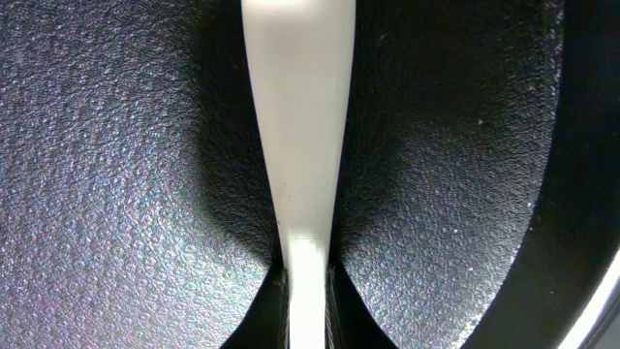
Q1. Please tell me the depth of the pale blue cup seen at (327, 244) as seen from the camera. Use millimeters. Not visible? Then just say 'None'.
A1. None

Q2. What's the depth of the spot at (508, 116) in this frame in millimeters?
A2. 72mm

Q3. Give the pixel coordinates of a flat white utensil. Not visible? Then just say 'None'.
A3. (294, 115)

